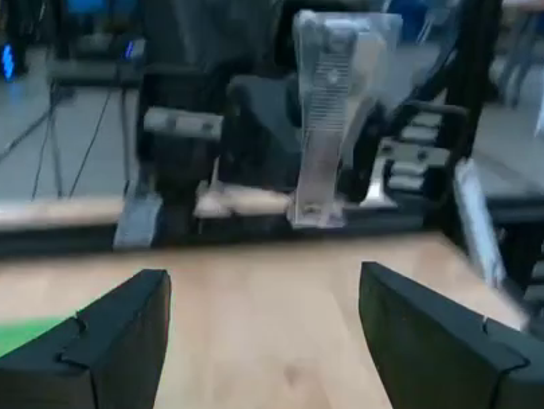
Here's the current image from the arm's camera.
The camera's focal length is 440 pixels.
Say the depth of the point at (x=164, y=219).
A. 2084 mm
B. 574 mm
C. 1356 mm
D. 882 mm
B
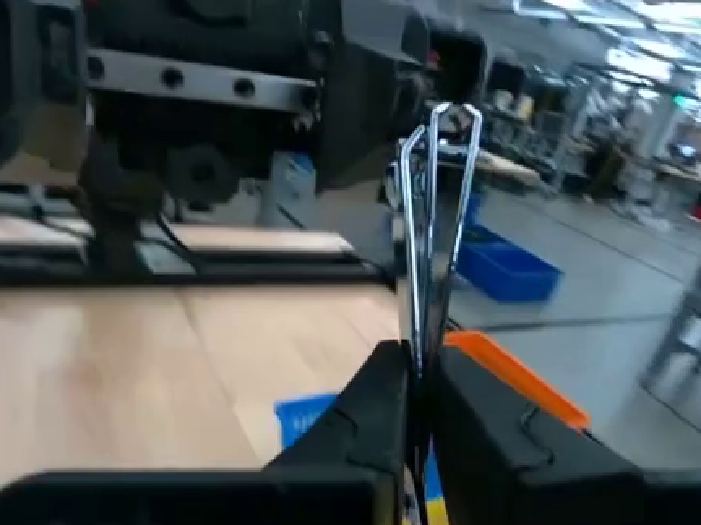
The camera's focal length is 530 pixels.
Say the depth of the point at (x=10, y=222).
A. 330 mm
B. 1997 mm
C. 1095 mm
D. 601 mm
D
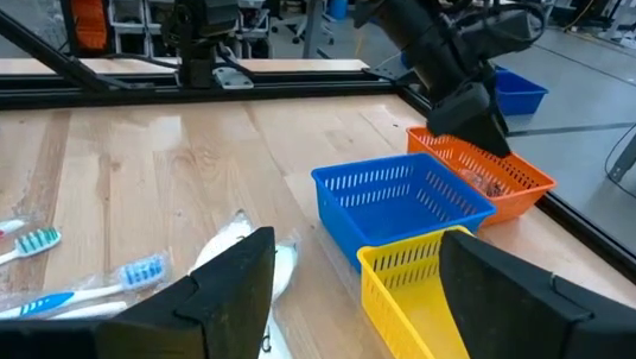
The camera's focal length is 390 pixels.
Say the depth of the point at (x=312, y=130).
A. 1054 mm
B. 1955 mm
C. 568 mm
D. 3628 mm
C
